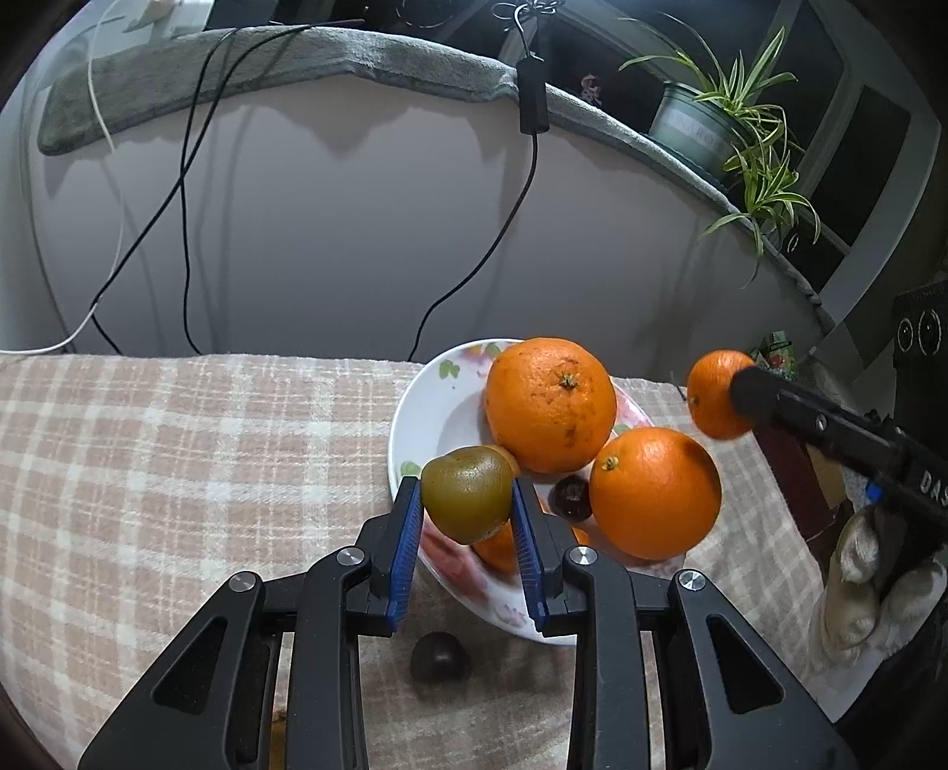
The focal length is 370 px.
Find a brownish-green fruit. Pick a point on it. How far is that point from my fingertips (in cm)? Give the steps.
Where the fingertips would meet: pixel (466, 489), depth ≈ 13.1 cm
Brownish-green fruit: pixel (466, 485), depth ≈ 10.9 cm
Forward = object depth - fingertip depth = 10.9 - 13.1 = -2.2 cm
Right of the fingertips ≈ 0.0 cm
Down from the fingertips ≈ -0.7 cm
Straight-line distance = √(forward² + right² + down²) = √((-2.2)² + 0.0² + (-0.7)²) = 2.3 cm
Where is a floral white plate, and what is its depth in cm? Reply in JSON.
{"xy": [439, 418], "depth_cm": 18.3}
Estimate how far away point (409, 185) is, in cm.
26.7
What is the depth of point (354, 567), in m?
0.073
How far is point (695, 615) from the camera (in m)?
0.054
